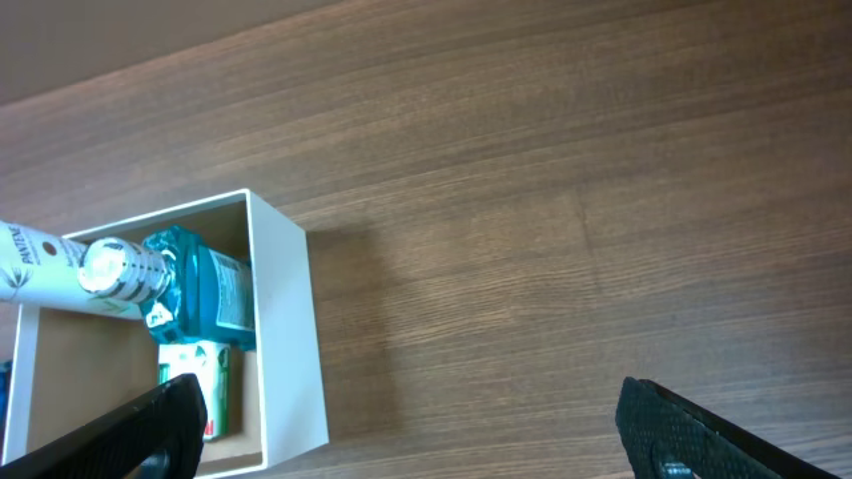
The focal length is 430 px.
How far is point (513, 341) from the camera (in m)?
0.349
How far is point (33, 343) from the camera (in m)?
0.315
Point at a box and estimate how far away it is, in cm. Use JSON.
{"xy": [84, 370], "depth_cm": 34.8}
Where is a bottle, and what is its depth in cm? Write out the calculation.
Position in the image: (184, 281)
Opposite edges: (164, 344), (172, 227)
Span in pixels = sqrt((172 - 164)^2 + (344 - 227)^2) = 117 px
Real span: about 7.3 cm
Depth = focal length * real span / span in pixels = 430 * 7.3 / 117 = 26.8 cm
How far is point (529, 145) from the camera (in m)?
0.397
